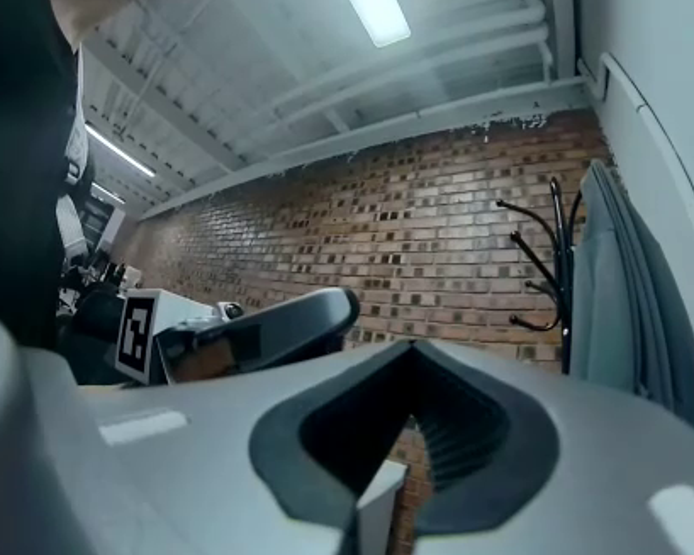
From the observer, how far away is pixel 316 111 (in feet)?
5.065

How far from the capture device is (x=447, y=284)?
0.989 m

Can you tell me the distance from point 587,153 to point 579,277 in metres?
0.881

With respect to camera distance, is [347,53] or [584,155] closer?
[584,155]

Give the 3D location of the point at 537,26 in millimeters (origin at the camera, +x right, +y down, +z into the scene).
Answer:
(835, -1154, 604)

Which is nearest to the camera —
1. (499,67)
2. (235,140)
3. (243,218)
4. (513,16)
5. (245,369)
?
(245,369)

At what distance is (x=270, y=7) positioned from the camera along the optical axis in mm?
1036

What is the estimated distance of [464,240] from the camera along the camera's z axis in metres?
0.990

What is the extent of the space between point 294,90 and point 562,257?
69.32 inches

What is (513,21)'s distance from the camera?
61.2cm

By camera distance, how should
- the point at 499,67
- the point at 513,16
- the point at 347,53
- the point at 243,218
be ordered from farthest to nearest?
1. the point at 243,218
2. the point at 347,53
3. the point at 499,67
4. the point at 513,16

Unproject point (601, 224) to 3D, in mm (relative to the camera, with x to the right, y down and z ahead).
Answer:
(431, -68, 299)

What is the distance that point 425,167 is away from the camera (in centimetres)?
122.3

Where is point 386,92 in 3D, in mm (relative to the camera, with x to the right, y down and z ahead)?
(222, -1306, 1511)

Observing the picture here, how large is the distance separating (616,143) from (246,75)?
2485 mm

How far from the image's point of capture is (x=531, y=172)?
33.85 inches

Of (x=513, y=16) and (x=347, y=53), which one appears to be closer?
(x=513, y=16)

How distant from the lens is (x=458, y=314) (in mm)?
930

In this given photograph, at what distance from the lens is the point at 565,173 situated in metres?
0.761

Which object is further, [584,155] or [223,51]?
[223,51]

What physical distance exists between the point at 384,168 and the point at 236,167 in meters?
2.228

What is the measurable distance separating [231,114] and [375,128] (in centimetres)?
166.6

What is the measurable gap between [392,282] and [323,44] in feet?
5.135
